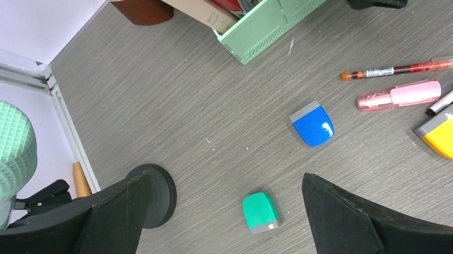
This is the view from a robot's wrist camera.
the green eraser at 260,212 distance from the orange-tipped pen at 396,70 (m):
0.247
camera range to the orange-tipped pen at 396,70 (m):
0.312
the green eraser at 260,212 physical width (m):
0.046
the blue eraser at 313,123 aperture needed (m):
0.044
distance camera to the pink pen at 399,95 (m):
0.305
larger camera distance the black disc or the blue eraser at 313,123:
black disc
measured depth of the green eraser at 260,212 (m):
0.352
